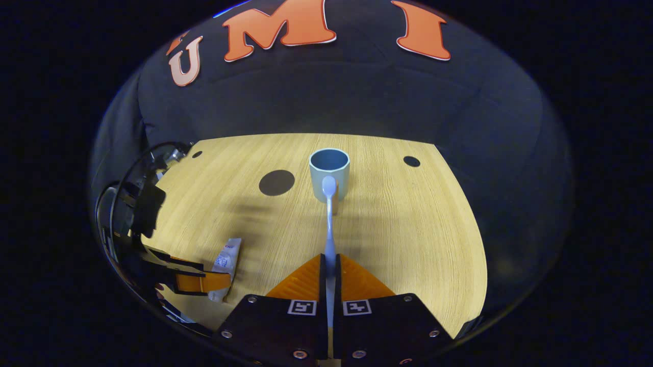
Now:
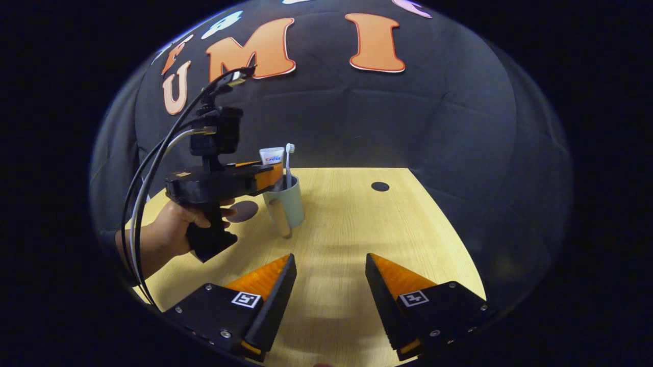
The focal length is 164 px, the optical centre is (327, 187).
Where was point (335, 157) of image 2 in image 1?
[369, 128]
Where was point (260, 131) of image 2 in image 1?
[290, 97]
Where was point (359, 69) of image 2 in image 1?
[406, 50]
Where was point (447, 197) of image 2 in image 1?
[465, 179]
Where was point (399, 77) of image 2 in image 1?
[443, 65]
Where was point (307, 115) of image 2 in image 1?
[345, 84]
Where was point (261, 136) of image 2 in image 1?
[291, 102]
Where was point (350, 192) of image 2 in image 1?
[385, 164]
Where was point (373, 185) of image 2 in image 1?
[405, 159]
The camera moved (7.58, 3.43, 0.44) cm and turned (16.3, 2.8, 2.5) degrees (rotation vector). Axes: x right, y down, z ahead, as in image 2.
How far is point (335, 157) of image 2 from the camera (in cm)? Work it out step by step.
In image 1: (369, 128)
Lens distortion: too large to triangulate
Estimated depth ≈ 53.4 cm
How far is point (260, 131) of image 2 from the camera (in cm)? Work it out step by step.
In image 1: (290, 97)
Lens distortion: too large to triangulate
Estimated depth ≈ 47.6 cm
